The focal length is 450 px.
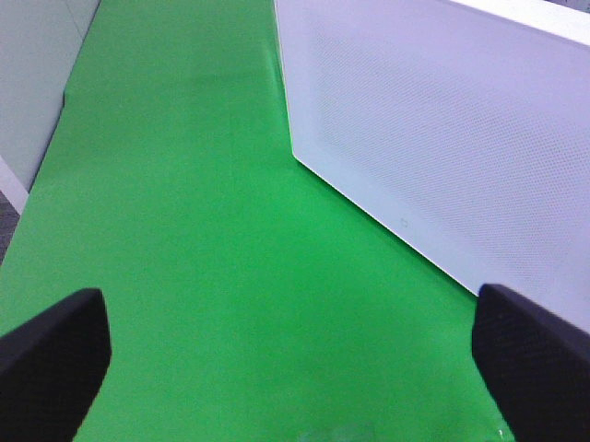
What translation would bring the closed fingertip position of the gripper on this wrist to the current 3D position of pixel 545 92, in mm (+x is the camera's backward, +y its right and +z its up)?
(-140, 143, 93)

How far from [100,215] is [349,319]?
315 mm

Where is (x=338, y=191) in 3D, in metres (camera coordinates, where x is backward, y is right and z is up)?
(-0.514, 0.052, 0.011)

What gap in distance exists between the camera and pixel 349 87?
1.317 feet

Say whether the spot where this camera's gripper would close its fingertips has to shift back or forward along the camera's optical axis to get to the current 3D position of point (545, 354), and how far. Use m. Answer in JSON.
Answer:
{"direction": "back", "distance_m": 0.029}

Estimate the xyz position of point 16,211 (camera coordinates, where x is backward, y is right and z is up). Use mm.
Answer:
(-594, -358, -13)

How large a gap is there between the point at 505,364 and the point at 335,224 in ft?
1.248

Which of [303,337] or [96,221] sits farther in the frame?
[96,221]

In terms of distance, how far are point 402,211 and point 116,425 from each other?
30.4 centimetres

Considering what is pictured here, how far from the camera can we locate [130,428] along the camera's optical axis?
1.190 feet

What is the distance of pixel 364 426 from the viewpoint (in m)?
0.347

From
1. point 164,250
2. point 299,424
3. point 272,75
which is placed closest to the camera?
point 299,424

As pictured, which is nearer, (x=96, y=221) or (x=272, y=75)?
(x=96, y=221)

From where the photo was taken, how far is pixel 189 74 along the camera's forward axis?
2.405 feet

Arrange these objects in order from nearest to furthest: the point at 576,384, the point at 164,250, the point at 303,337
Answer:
the point at 576,384
the point at 303,337
the point at 164,250

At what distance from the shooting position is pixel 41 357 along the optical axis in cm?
9.0

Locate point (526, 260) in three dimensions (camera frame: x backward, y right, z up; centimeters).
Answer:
(-33.8, 17.2, -4.4)

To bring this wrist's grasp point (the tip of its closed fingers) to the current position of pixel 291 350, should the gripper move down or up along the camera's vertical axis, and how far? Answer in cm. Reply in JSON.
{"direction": "down", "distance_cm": 9.7}

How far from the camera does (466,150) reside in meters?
0.331

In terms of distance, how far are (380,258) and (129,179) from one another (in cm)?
32.6

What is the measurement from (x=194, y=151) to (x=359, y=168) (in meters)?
0.244

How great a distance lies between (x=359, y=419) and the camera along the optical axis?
35.0 centimetres

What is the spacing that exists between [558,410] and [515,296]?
28mm

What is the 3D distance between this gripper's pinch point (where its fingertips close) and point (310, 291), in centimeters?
31.7

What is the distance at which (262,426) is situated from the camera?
1.160ft

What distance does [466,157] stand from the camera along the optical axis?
0.334 meters

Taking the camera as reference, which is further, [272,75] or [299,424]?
[272,75]
